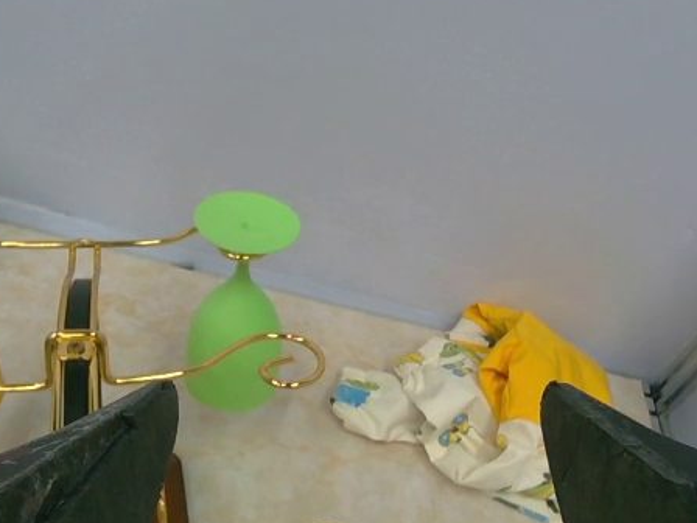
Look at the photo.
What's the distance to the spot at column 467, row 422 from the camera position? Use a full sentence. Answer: Along the camera's viewing axis, the spot at column 467, row 422 is 0.599m out.
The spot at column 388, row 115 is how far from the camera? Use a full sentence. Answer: The depth at the spot at column 388, row 115 is 0.623m.
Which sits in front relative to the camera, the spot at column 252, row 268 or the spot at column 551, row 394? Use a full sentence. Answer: The nearer to the camera, of the spot at column 252, row 268 and the spot at column 551, row 394, is the spot at column 551, row 394.
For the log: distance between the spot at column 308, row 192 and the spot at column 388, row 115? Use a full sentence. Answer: The real-world distance between the spot at column 308, row 192 and the spot at column 388, row 115 is approximately 0.130m.
